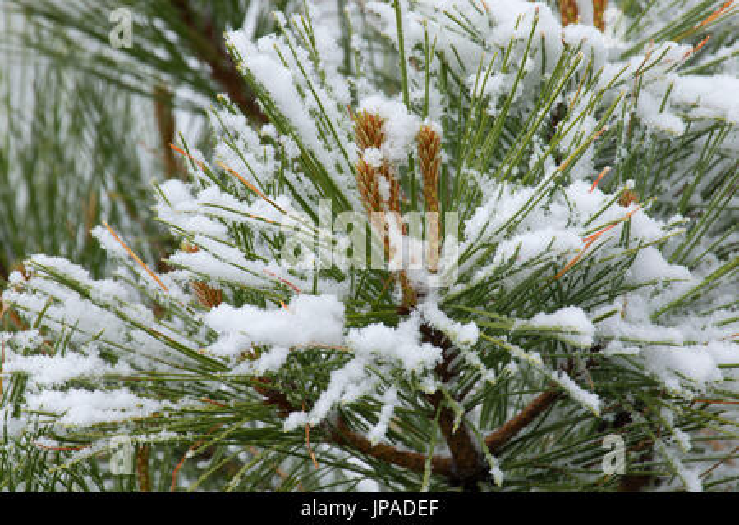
Estimate how far from the lens the pine branch located at (521, 420) is. Report lengths in centimetres. Round it.
=> 42 cm
distance from the pine needle located at (137, 258) to the pine branch located at (521, 420)? Report lengths in centimetres. Round it.
=> 16 cm
Give the depth of the pine needle located at (137, 258) relative to the camera. Report lengths in centimetres. Round it.
=> 38 cm
From where this photo was taken, how far away is the brown pine bud located at (202, 286)? Report lengths in centimetres. Round it.
=> 39 cm
